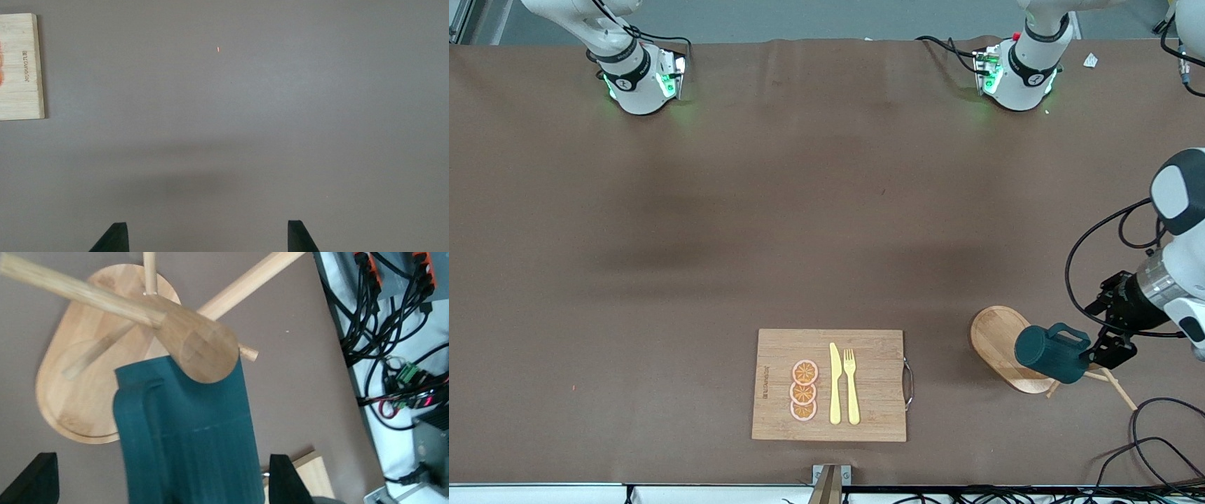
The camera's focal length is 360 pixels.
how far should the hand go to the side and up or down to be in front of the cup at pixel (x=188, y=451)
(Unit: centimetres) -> 1.1 cm to the right / 0.3 cm up
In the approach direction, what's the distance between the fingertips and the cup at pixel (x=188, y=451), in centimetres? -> roughly 2.1 cm
